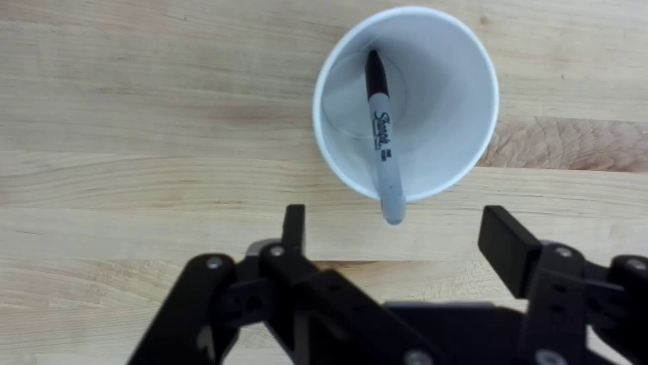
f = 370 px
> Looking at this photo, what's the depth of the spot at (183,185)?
Close to 27.8 cm.
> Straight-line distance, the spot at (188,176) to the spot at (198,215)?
The distance is about 3.2 cm.
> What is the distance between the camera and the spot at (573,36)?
I'd say 27.9 cm.
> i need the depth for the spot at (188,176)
Estimated at 27.7 cm.
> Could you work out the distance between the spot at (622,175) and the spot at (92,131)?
It comes to 42.4 cm.
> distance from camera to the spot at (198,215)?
The camera is 28.7 cm from the spot at (198,215).
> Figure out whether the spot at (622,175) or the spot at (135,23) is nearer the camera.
Should be the spot at (135,23).
